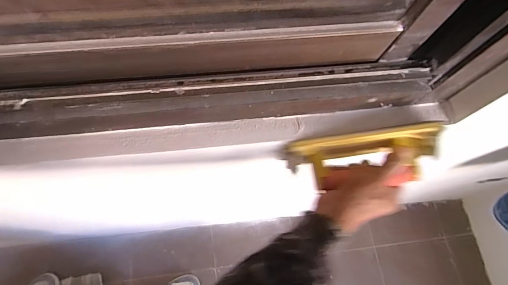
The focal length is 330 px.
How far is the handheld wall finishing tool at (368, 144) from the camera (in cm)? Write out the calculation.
Edges: (280, 151), (444, 128)
Real size across the view ≈ 21.3 cm
Size in the image = √((444 − 280)² + (151 − 128)²) = 166 px
Depth = focal length × real size / size in the image = 330 × 21.3 / 166 = 42.3 cm
